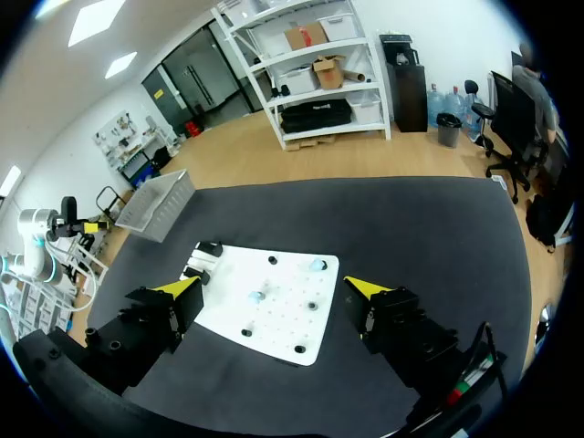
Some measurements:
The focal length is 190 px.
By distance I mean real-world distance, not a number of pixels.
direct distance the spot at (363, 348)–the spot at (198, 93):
462.1 centimetres
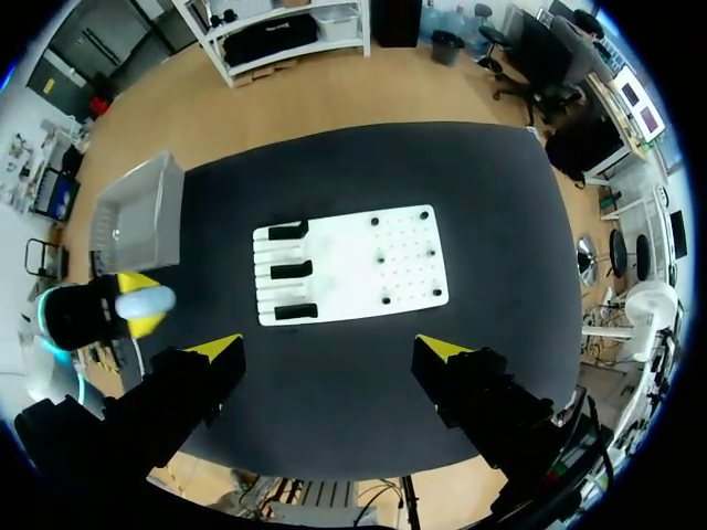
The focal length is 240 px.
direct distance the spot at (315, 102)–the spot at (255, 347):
149.7 centimetres
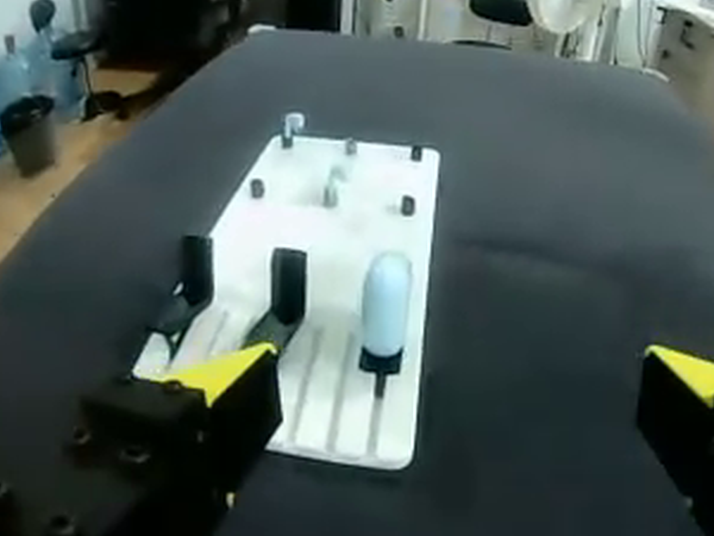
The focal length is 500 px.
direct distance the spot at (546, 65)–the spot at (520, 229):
42.5 centimetres
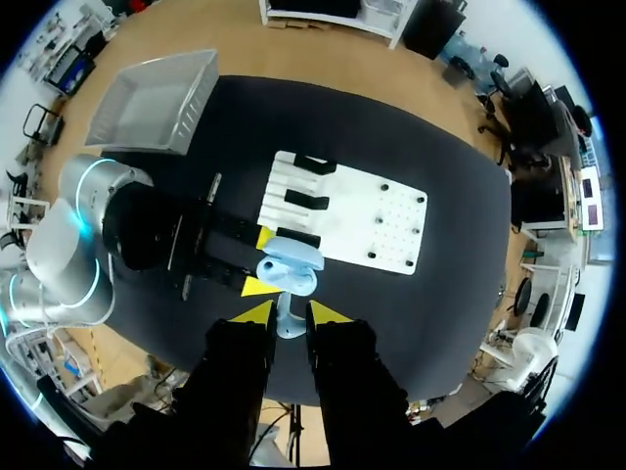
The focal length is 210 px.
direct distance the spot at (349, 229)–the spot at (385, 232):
6.8 centimetres
